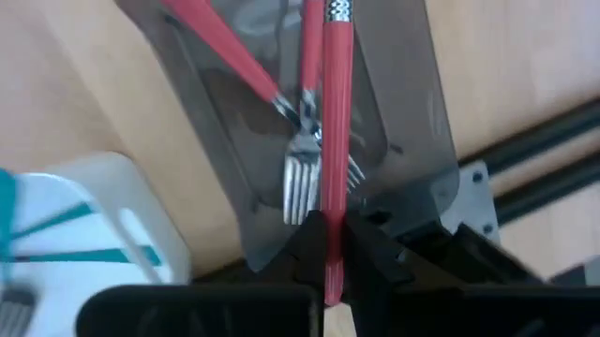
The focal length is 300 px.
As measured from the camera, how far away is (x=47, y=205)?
227 millimetres

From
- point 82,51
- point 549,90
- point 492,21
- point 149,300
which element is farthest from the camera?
point 549,90

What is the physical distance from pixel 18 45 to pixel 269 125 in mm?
172

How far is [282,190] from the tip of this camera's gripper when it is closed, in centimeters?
14.0

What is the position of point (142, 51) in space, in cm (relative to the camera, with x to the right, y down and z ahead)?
(-11.1, -8.2, 20.9)

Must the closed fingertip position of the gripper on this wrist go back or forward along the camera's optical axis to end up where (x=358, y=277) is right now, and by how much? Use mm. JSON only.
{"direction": "back", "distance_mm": 31}

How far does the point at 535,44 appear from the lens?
247 mm

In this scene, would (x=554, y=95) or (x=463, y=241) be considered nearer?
(x=463, y=241)

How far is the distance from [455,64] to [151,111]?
0.24 meters

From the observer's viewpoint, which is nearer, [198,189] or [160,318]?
[160,318]

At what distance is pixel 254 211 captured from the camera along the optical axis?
0.832 ft

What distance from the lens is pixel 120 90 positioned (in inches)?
8.42

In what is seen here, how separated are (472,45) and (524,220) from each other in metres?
0.17

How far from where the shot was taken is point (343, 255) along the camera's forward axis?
94mm

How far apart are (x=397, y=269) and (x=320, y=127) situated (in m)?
0.17

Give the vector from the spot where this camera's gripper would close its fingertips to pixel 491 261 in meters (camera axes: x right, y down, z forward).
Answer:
(0.078, 0.025, 0.032)

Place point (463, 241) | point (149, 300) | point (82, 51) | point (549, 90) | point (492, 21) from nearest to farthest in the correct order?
point (149, 300) < point (463, 241) < point (82, 51) < point (492, 21) < point (549, 90)

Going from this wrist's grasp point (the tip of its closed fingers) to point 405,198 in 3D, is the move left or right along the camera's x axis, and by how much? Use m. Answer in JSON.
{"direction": "right", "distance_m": 0.073}

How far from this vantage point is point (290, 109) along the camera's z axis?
0.738 feet

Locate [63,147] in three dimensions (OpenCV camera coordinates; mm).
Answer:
(-175, -16, 219)

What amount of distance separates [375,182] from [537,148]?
0.14 m

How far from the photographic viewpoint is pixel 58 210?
23.0 centimetres

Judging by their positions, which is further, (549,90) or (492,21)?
(549,90)

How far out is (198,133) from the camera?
0.23 meters

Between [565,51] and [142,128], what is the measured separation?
0.35 m

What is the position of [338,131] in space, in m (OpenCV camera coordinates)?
(0.012, -0.012, 0.099)

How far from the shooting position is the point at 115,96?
0.704 ft
